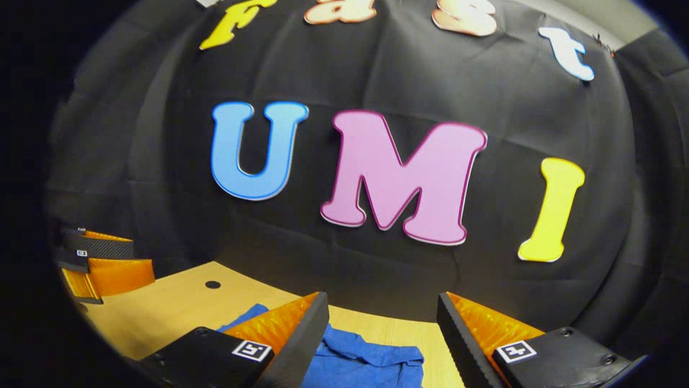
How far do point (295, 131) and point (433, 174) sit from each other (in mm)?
360

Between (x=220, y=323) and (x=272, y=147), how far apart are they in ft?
1.789

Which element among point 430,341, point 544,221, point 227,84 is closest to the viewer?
point 544,221

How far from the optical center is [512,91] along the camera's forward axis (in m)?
0.400

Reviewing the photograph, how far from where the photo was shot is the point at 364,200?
529 millimetres

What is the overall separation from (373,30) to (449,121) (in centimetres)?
37.4

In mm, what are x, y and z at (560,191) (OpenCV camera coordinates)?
(524, -6, 378)

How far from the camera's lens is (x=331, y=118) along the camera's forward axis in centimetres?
53.5

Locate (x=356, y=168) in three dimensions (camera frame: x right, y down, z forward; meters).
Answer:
(0.027, -0.066, 0.523)

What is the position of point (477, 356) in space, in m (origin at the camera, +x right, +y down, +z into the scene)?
(0.046, 0.071, 0.054)

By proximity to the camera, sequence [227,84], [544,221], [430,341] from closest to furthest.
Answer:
[544,221] < [430,341] < [227,84]

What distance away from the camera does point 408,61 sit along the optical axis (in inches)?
18.44

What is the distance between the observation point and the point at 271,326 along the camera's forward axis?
92 millimetres

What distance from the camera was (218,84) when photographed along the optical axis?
560mm

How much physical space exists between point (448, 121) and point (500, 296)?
0.550 meters

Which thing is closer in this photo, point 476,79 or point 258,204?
point 476,79

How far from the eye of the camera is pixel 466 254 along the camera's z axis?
1.566 feet

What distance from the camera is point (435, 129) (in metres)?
0.463

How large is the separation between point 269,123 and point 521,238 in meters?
0.738

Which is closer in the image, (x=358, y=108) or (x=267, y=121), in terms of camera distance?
(x=358, y=108)

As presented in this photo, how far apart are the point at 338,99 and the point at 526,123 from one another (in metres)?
0.472

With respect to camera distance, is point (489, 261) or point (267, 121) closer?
point (489, 261)

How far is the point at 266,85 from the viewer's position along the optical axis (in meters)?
0.576
